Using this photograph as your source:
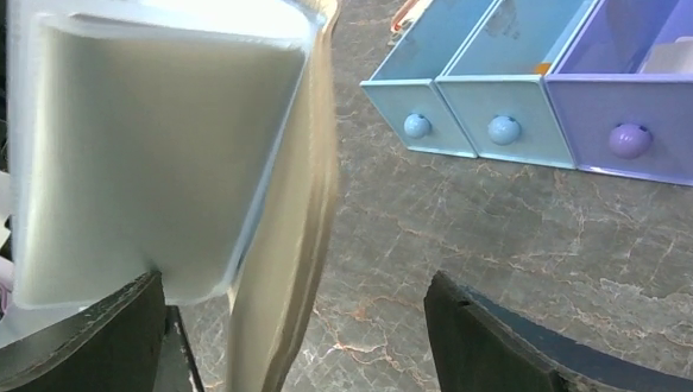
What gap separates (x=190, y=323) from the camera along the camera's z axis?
0.457 meters

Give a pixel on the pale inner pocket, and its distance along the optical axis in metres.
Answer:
(145,150), 0.118 metres

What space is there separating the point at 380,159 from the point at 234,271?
31.6 centimetres

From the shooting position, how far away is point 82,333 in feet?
0.297

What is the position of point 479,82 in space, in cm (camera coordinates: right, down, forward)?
(7.9, -6.8, 32.0)

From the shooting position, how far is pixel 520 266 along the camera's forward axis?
0.313 metres

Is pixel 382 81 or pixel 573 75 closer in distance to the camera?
pixel 573 75

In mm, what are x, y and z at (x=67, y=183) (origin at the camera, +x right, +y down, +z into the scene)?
(-66, -3, 115)

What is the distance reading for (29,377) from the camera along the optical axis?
7.0cm

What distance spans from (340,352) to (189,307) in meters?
0.195

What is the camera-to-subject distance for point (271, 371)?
0.103 meters

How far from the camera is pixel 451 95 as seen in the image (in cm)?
34.8

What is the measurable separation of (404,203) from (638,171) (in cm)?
15.6

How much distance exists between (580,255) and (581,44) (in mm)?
118

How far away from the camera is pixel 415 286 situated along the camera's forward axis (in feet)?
1.130

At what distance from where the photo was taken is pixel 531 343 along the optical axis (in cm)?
9.2

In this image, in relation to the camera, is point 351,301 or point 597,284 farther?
point 351,301

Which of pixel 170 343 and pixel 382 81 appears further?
pixel 170 343
